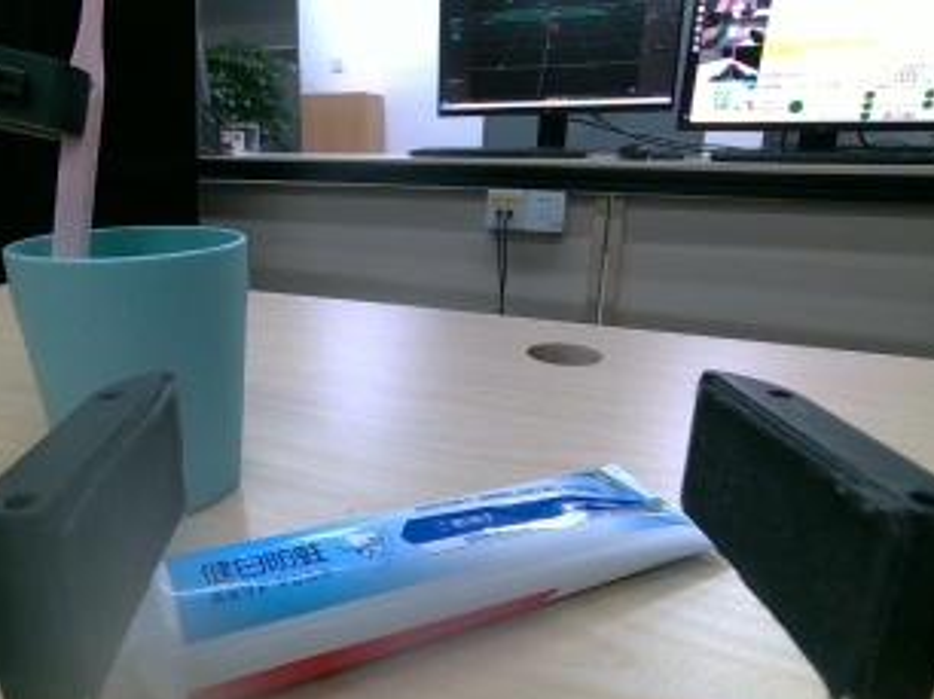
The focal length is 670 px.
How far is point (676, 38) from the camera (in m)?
1.546
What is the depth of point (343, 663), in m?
0.172
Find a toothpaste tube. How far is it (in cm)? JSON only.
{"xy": [276, 608], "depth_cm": 16.0}
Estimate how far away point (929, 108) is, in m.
1.346
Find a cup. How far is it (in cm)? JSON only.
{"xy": [129, 312], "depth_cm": 21.3}
